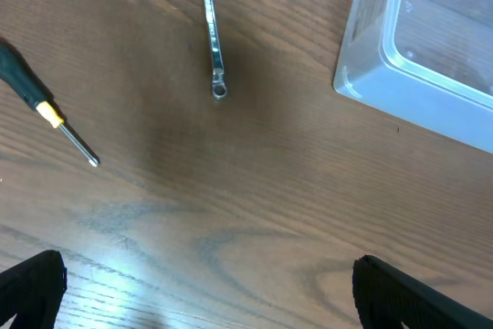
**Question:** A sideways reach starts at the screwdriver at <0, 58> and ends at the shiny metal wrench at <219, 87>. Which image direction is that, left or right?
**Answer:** right

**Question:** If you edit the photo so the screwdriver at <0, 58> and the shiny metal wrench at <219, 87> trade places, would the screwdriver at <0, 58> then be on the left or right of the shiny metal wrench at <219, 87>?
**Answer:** right

